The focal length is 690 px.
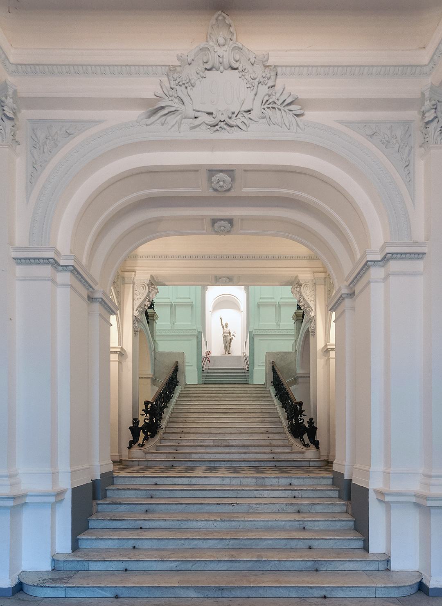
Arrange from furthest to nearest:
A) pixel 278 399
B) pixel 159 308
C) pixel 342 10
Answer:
pixel 159 308
pixel 278 399
pixel 342 10

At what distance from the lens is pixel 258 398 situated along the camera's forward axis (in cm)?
1712

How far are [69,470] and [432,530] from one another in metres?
3.64

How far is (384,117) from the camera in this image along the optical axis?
286 inches

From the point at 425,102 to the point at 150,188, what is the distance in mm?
3424

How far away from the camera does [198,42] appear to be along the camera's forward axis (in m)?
7.02

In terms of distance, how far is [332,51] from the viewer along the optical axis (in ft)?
23.0

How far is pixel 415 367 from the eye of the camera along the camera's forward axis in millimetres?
6863

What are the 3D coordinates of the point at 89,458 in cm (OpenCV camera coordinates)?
(-171, 202, 890)

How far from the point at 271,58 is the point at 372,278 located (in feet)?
8.21

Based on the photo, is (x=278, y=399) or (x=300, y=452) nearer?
(x=300, y=452)

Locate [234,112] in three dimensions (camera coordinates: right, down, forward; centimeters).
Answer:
(14, -200, 721)

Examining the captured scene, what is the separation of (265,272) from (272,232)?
3.72 meters

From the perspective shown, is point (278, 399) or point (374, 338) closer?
point (374, 338)

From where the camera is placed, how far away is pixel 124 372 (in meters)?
13.9

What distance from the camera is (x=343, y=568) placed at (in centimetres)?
693

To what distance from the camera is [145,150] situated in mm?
7695

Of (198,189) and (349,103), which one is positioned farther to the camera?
(198,189)

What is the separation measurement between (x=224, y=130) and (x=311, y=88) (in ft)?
3.29

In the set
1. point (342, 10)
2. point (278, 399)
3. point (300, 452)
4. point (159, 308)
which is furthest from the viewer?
point (159, 308)

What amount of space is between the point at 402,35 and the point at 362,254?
225cm

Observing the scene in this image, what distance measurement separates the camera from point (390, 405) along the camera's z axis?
6.84 metres

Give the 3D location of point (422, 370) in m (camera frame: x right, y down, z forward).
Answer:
(2.01, 0.68, 6.84)
